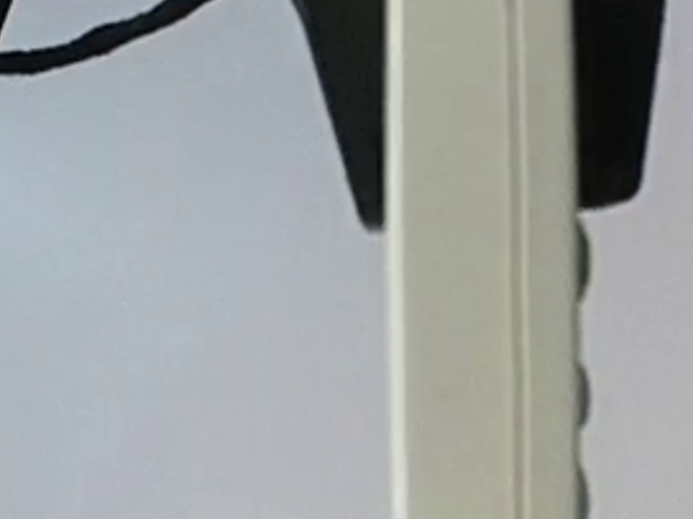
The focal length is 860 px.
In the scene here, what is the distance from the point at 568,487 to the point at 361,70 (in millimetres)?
46

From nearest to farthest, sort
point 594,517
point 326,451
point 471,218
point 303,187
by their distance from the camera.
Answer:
point 471,218 < point 594,517 < point 326,451 < point 303,187

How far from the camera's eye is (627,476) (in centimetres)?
60.2

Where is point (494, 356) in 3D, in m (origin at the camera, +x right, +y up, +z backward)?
(0.011, -0.007, -0.062)

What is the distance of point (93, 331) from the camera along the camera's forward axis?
2.517 feet

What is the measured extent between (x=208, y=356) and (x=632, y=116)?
0.657m

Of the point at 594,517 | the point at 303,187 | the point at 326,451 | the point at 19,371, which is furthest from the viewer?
the point at 19,371

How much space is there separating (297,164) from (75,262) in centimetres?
23.6

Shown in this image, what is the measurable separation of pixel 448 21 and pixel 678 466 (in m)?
0.604

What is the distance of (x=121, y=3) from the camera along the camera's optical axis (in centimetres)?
83.1

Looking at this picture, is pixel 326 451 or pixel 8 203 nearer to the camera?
pixel 326 451

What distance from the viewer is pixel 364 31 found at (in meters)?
0.084

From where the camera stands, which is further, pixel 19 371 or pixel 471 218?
pixel 19 371

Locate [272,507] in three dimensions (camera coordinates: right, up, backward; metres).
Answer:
(-0.063, -0.200, -0.680)

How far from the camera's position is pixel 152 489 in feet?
2.350

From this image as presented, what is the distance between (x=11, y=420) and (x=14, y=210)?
0.206 meters

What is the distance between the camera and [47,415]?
762 millimetres

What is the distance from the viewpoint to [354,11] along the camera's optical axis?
83 millimetres

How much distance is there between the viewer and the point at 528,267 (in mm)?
62

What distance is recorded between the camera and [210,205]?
75.8 cm

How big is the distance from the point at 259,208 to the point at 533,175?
27.05 inches

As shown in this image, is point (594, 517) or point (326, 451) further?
point (326, 451)

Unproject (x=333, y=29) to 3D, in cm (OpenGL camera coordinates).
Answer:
(-0.2, 2.3, -8.5)
